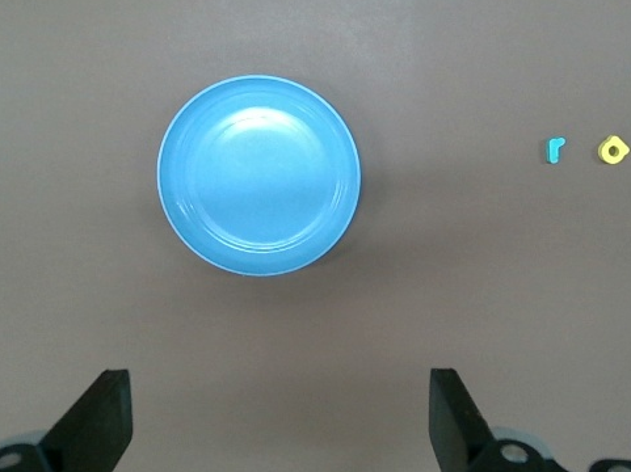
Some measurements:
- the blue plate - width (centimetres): 20
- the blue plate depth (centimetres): 52
